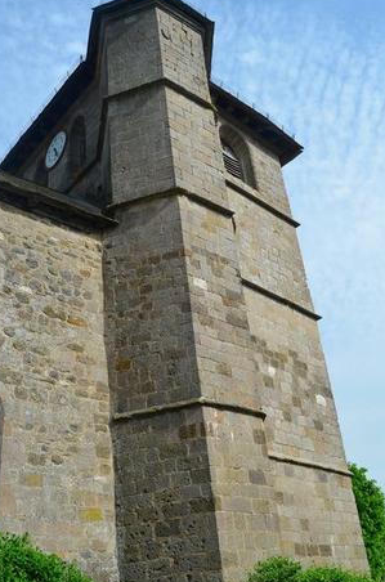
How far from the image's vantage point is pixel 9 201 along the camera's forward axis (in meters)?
9.33

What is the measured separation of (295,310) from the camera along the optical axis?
41.4 ft

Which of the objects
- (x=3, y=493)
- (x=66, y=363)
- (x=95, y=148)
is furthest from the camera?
(x=95, y=148)

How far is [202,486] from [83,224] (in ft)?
14.1

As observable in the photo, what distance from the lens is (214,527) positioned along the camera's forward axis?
7.58 m

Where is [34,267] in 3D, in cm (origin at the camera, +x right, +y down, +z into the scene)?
(-214, -32, 915)

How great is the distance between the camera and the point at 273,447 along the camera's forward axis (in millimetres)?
10223

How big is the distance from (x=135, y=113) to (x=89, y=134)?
2.28 meters

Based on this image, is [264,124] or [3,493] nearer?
[3,493]

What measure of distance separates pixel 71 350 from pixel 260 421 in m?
2.67

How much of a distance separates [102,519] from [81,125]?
8.51 meters

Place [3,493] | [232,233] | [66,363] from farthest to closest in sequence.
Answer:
[232,233], [66,363], [3,493]

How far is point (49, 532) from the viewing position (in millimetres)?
7608

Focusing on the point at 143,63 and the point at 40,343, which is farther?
the point at 143,63

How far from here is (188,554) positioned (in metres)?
7.60

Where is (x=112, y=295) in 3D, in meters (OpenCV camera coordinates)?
(-1.15, 0.07, 9.73)

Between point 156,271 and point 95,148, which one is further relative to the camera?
point 95,148

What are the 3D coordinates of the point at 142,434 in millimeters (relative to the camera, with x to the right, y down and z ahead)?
(-633, 1809, 8515)

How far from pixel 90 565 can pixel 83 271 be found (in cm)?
401

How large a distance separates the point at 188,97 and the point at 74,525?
7.10 m

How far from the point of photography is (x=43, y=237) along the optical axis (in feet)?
31.2

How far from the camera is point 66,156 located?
44.9ft

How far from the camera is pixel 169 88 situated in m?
11.3
